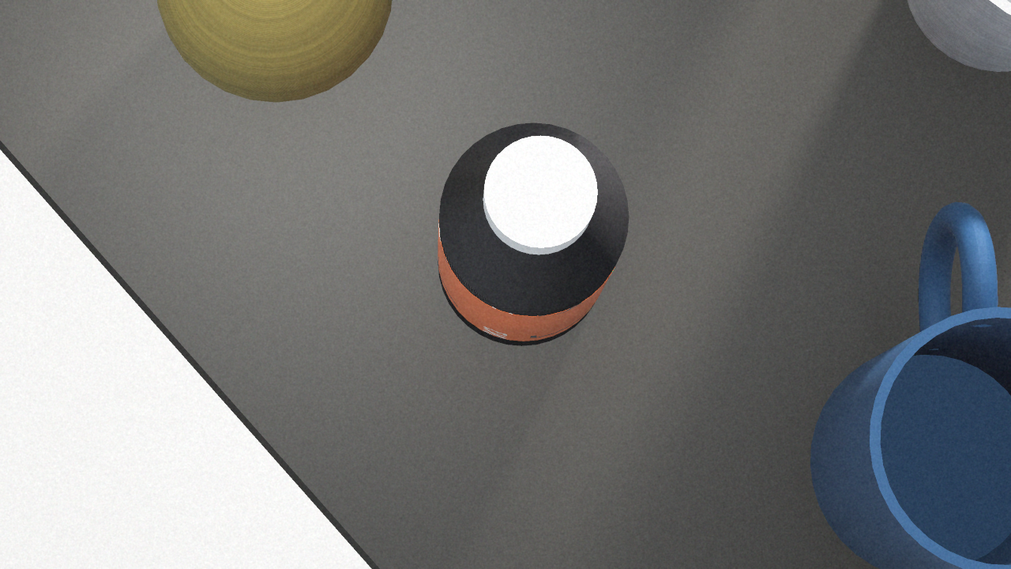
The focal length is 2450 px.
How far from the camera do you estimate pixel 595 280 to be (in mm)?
684

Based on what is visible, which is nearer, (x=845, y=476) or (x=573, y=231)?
(x=573, y=231)

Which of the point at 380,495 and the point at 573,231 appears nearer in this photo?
the point at 573,231

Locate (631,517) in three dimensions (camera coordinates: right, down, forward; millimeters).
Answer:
(40, 73, 774)

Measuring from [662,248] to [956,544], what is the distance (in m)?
0.13

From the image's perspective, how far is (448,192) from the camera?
686 millimetres

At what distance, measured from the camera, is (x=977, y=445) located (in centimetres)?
77.6

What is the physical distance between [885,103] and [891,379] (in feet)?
0.48

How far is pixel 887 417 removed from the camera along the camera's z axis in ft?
2.55

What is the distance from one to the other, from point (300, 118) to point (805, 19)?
0.547ft

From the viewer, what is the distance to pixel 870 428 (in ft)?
2.21

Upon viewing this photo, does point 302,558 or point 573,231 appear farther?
point 302,558

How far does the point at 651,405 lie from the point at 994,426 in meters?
0.11

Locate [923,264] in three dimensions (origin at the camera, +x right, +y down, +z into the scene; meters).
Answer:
(0.129, -0.006, 0.754)

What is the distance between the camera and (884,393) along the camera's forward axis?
67.5 centimetres

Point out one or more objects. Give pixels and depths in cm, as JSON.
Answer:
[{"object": "bottle", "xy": [529, 232], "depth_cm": 64.7}]

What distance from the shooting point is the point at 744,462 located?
0.78 metres

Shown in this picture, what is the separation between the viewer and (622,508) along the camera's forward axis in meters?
0.77
